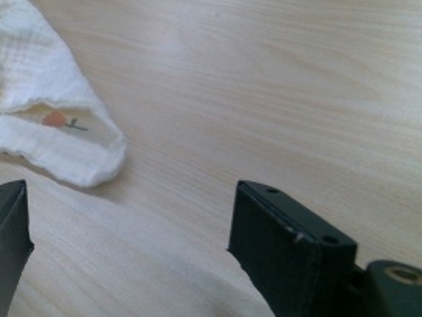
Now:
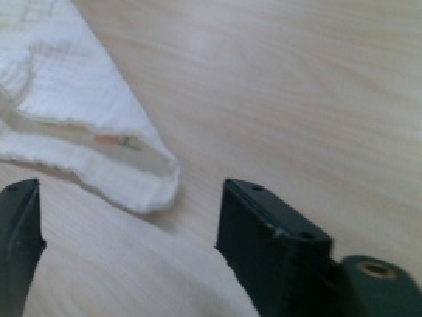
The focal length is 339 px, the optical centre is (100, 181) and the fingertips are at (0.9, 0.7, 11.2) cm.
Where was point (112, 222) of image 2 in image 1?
[60, 200]
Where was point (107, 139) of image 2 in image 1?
[55, 121]
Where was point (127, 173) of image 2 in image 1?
[74, 151]
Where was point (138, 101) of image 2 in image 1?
[88, 85]
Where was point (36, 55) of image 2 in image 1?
out of view
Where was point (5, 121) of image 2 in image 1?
out of view
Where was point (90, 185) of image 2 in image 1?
[37, 166]
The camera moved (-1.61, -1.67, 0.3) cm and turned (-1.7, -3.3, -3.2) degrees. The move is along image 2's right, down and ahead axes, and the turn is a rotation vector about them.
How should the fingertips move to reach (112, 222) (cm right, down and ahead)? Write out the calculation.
In image 1: (60, 200)
Lens distortion: small
Corrected for the turn = (60, 200) rotated by (1.7, 3.3, 3.2) degrees = (79, 188)
Parallax in y = 188 - 222 = -34 px
Pixels from centre = 188 - 181 = 7 px
Depth = (focal length * move down - pixels from centre * move ahead) / parallax = (339 * (-1.67) - 7 * 0.3) / (-34) = (-566.13 - 2.1) / (-34) = -568.23 / (-34) = 16.7 cm
Right of the camera = (x - centre x) * depth / focal length = (112 - 100) * 16.7 / 339 = 0.6 cm
Down from the camera = (y - centre y) * depth / focal length = (222 - 181) * 16.7 / 339 = 2.0 cm
Offset = (right, down, depth) - fingertips = (0.6, 2.0, 16.7) - (0.9, 0.7, 11.2) = (-0.3, 1.3, 5.5) cm
Between the fingers? no
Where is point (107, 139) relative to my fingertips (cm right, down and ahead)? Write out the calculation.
In image 1: (55, 121)
Lens distortion: small
Corrected for the turn = (55, 121) rotated by (1.7, 3.3, 3.2) degrees = (78, 109)
Parallax in y = 109 - 139 = -30 px
Pixels from centre = 109 - 181 = -72 px
Depth = (focal length * move down - pixels from centre * move ahead) / parallax = (339 * (-1.67) - (-72) * 0.3) / (-30) = (-566.13 - (-21.6)) / (-30) = -544.53 / (-30) = 18.2 cm
Right of the camera = (x - centre x) * depth / focal length = (107 - 100) * 18.2 / 339 = 0.4 cm
Down from the camera = (y - centre y) * depth / focal length = (139 - 181) * 18.2 / 339 = -2.3 cm
Offset = (right, down, depth) - fingertips = (0.4, -2.3, 18.2) - (0.9, 0.7, 11.2) = (-0.5, -3.0, 7.0) cm
Between the fingers? no
